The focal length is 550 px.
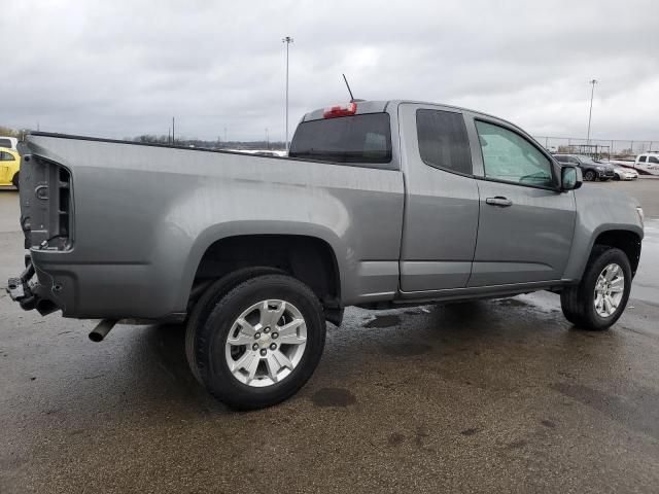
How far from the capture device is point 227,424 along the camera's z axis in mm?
3123

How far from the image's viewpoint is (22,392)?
11.3 feet

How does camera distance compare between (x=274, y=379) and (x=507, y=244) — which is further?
(x=507, y=244)

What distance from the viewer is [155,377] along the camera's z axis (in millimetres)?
3760

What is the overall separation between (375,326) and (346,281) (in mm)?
1726

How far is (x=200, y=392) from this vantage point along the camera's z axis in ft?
11.6

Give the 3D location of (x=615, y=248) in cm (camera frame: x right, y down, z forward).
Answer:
(268, 1, 514)

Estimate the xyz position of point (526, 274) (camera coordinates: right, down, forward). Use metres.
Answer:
(1.62, 0.22, 4.52)

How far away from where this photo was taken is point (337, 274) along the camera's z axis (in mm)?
3490

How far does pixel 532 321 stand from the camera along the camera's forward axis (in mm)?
5438

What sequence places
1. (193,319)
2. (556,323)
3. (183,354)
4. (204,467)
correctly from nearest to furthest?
(204,467)
(193,319)
(183,354)
(556,323)

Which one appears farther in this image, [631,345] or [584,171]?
[584,171]

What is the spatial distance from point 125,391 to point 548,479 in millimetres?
2527

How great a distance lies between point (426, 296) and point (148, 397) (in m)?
2.00

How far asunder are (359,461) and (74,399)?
72.4 inches

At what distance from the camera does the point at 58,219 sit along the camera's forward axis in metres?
2.73

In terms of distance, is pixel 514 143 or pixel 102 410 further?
pixel 514 143

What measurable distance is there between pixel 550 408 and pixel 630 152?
2619 inches

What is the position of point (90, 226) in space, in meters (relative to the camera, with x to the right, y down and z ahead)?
(-1.17, -0.10, 2.67)

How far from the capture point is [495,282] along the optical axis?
4324mm

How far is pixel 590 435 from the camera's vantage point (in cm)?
307

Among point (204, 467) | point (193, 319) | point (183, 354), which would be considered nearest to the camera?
point (204, 467)

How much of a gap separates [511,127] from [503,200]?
759 mm
